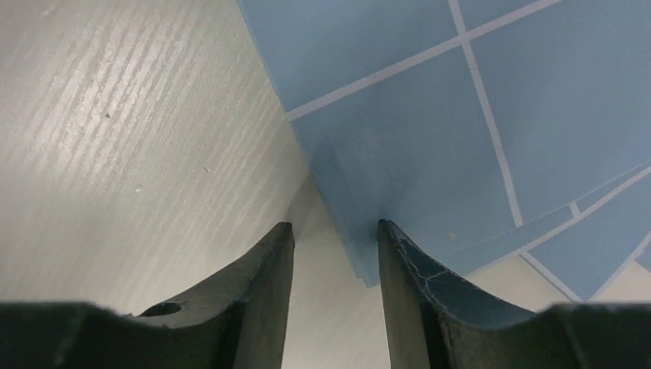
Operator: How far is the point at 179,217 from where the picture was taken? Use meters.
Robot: 0.148 m
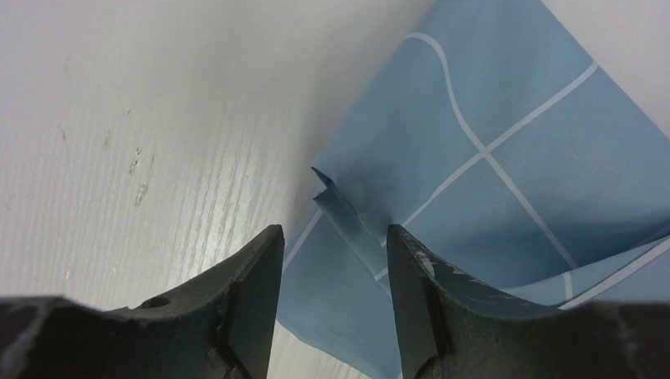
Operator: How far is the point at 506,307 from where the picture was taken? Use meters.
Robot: 0.066 m
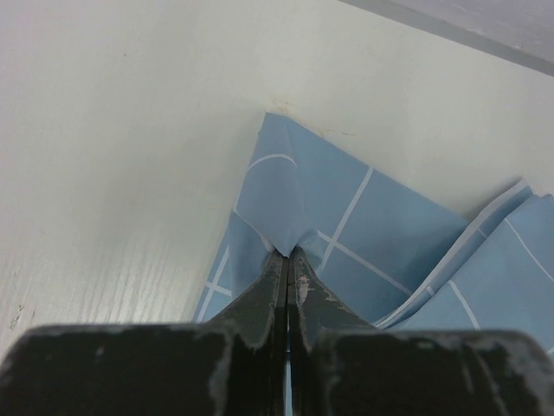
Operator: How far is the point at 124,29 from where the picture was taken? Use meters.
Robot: 0.228 m
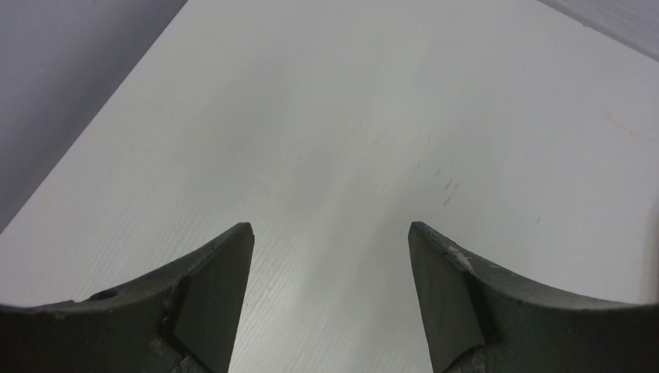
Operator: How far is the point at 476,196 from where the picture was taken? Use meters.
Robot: 0.319 m
